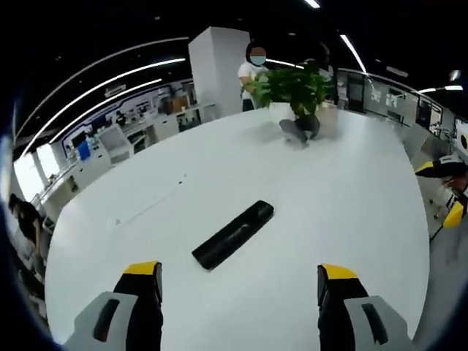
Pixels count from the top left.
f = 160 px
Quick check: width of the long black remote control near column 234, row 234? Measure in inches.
Around 1.6 inches.

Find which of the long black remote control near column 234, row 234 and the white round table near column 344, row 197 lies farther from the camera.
The white round table.

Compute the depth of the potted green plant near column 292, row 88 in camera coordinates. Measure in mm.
Around 464 millimetres.

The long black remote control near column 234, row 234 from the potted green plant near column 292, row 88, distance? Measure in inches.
Around 21.1 inches.

